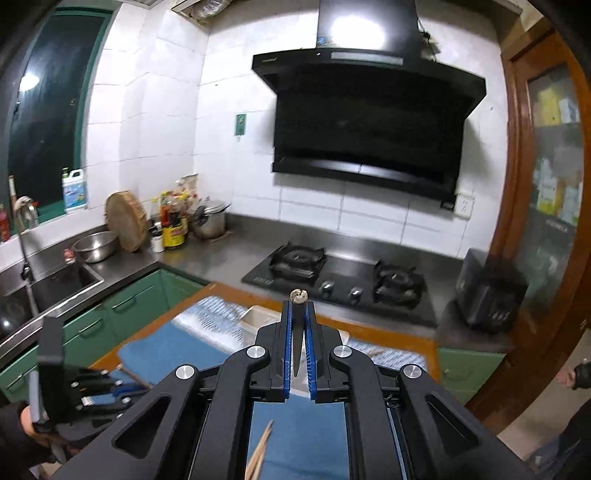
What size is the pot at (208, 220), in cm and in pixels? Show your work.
Real size ≈ 22.3 cm
Edge pixels: (205, 239), (211, 199)
Apparent size = √((211 - 205)² + (239 - 199)²) = 40 px
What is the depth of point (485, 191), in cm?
79.0
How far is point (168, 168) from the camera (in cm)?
113.6
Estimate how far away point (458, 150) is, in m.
0.721
